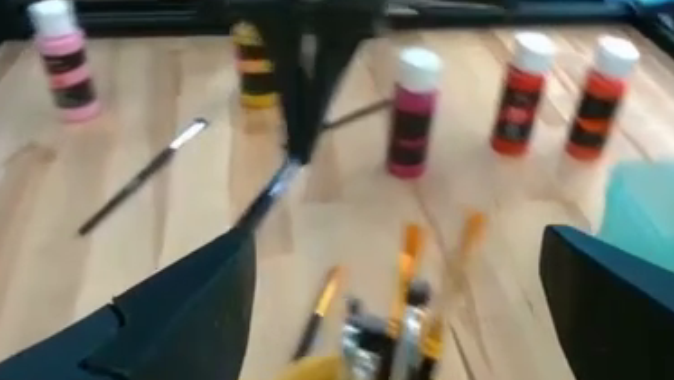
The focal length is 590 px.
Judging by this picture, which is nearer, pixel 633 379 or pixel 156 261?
pixel 633 379

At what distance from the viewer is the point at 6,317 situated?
1.157 ft

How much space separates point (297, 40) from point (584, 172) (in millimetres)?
314

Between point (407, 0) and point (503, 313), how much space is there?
0.21 m

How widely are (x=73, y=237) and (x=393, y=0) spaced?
27.4 centimetres

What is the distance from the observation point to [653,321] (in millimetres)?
75

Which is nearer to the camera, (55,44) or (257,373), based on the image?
(257,373)

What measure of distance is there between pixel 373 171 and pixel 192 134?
0.15m

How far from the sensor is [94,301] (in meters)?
0.36

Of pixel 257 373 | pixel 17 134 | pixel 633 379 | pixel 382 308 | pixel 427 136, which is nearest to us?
pixel 633 379

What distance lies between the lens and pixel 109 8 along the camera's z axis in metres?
0.64

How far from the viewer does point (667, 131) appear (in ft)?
1.73

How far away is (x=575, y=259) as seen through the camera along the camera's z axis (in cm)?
9.4

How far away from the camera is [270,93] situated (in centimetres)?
52.2

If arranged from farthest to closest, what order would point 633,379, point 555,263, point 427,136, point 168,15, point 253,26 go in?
1. point 168,15
2. point 427,136
3. point 253,26
4. point 555,263
5. point 633,379

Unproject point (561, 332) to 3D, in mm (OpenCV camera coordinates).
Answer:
(38, 24, 100)

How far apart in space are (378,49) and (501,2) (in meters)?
0.39

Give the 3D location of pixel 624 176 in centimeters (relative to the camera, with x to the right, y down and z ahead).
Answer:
(18.8, -0.9, 37.5)

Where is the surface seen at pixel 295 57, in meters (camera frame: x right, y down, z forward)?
(-0.019, -0.061, 0.265)

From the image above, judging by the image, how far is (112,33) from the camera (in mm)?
622

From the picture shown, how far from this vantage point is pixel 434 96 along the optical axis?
0.42 m

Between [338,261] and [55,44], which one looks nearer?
[338,261]
